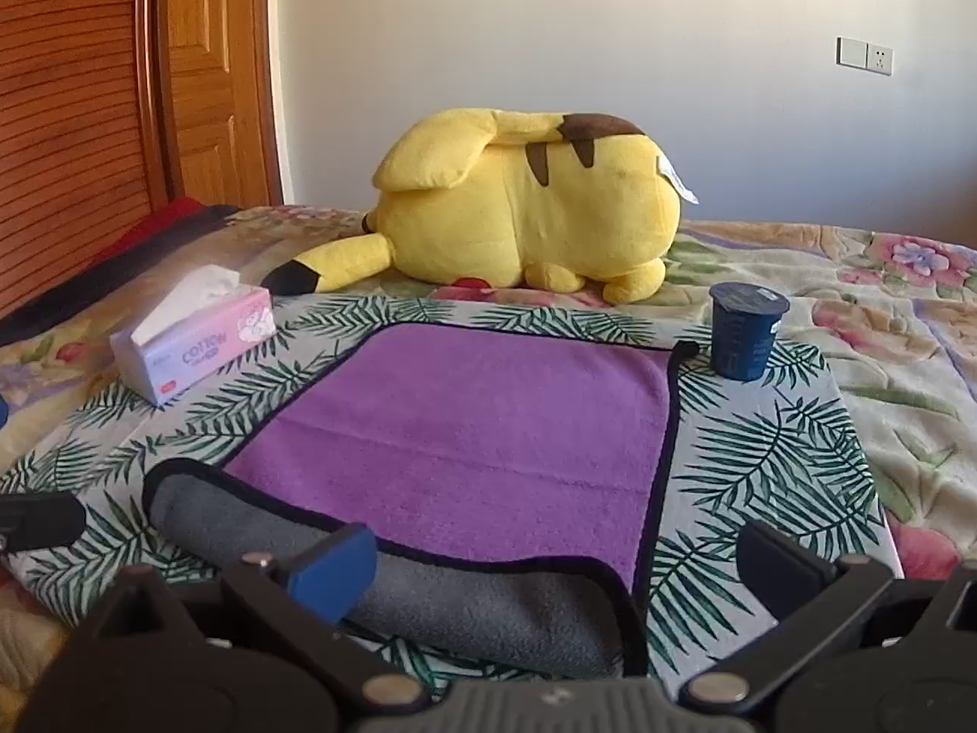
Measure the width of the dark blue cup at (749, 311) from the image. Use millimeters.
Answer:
53 mm.
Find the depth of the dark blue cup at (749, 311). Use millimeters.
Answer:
412 mm.
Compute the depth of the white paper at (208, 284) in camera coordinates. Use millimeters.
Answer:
438 mm.
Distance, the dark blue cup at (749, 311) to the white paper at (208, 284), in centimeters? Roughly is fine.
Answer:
48 cm.
